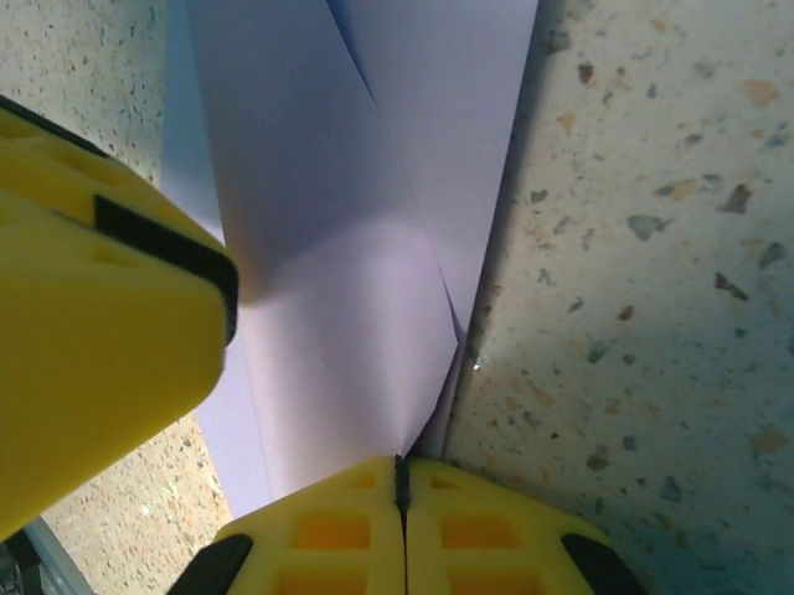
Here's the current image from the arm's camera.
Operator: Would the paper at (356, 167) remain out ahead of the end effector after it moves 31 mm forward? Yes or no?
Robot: no
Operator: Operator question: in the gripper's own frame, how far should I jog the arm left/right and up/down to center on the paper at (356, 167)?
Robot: left: 9 mm, then up: 56 mm
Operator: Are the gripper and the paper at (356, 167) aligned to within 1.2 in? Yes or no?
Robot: no
